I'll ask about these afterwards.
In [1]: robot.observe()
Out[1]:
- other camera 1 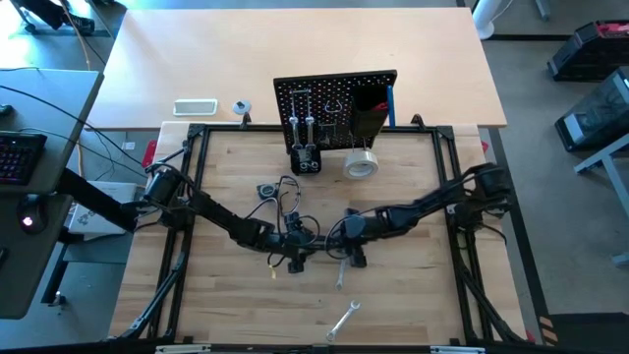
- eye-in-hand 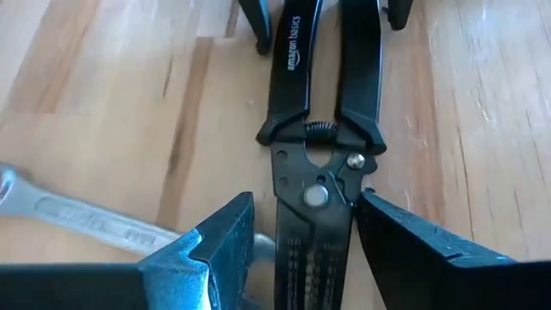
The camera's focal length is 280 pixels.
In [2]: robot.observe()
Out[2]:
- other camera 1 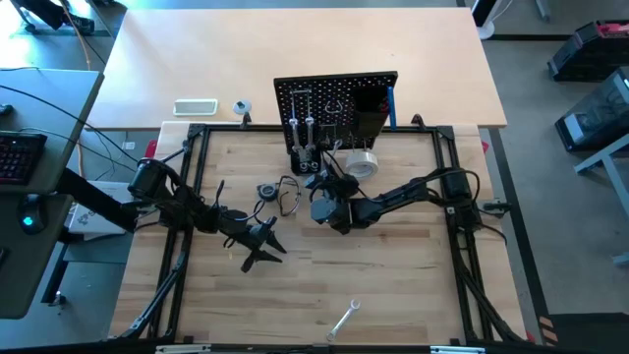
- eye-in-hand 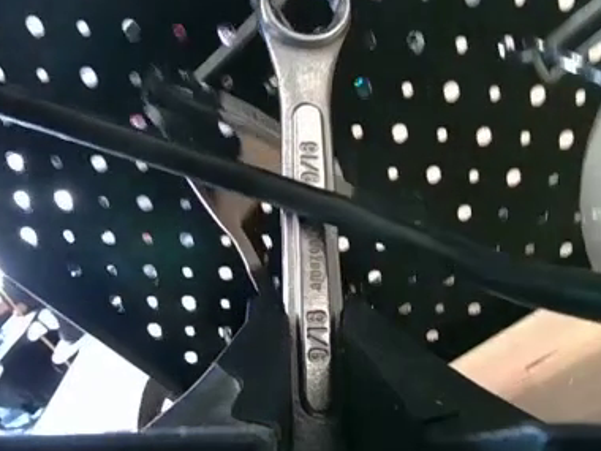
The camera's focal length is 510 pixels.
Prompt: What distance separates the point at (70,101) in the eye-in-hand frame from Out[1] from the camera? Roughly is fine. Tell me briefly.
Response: Approximately 135 mm.

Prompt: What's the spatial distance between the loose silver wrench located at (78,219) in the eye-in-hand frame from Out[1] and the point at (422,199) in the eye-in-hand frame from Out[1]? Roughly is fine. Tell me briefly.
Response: Approximately 142 mm.

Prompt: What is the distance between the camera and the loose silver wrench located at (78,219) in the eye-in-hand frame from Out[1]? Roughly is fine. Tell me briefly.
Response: That's 116 mm.

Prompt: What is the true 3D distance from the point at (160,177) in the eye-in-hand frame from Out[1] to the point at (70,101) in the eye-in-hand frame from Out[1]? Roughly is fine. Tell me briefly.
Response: They're about 65 mm apart.

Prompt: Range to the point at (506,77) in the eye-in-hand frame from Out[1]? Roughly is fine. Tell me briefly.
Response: It's about 126 mm away.

